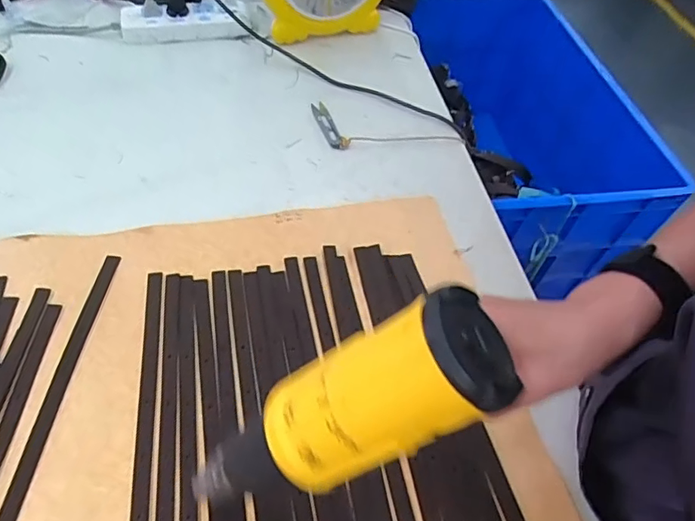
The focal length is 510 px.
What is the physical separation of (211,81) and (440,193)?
39.6 cm

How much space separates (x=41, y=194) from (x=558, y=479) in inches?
25.58

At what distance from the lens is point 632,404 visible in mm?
391

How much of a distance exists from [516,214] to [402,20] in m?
0.428

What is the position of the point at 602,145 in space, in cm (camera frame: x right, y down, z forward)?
(72.2, -32.7, 147.7)

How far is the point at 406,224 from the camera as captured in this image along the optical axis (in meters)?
0.634

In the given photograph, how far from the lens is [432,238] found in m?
0.626

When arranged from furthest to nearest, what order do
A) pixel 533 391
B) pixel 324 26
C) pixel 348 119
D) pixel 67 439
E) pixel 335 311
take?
pixel 324 26 > pixel 348 119 > pixel 335 311 > pixel 67 439 > pixel 533 391

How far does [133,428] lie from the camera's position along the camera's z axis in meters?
0.465

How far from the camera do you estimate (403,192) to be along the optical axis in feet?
2.239

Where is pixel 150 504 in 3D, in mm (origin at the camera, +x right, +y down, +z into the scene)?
(-169, 210, 430)

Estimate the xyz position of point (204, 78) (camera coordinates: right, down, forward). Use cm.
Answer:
(-22.2, -28.1, 77.8)

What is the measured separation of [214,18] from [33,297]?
549 mm

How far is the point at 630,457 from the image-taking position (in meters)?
0.384

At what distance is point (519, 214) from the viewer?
102.8 centimetres

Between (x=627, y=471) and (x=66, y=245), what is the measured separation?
582mm

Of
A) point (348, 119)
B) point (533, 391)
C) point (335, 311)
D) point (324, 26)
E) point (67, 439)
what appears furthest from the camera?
point (324, 26)

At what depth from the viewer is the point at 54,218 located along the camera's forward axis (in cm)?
60.3

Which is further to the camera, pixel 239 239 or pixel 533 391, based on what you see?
pixel 239 239

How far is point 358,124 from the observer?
0.744 m

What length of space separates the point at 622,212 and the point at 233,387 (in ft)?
3.104

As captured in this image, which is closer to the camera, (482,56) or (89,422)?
(89,422)
